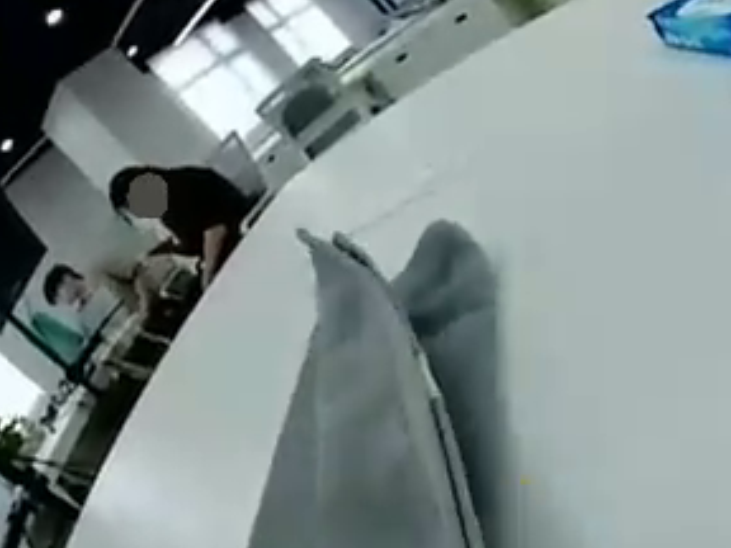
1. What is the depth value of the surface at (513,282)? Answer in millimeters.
Around 316 millimeters.
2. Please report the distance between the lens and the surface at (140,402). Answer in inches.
Somewhere near 35.1 inches.
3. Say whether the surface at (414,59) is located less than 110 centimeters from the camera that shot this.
No.
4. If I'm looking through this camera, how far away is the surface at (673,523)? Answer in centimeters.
That's 13.9 centimeters.
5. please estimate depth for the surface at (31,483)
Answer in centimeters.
The surface at (31,483) sits about 84.7 centimeters away.
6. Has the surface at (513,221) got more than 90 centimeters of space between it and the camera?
No.
